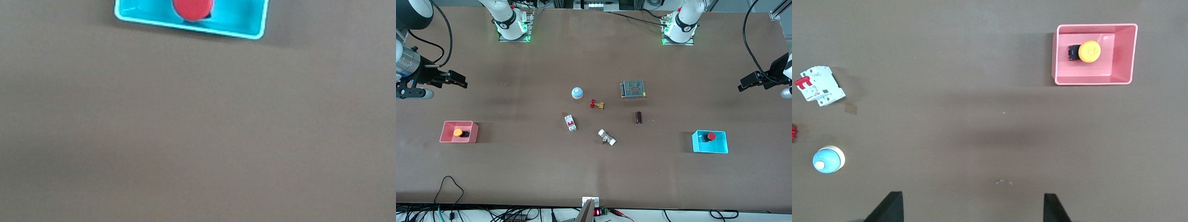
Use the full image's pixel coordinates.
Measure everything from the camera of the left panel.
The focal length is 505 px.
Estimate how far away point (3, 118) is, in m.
0.56
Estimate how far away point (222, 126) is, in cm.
56.6
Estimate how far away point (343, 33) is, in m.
0.56
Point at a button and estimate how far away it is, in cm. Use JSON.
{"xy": [192, 0], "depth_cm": 46.7}
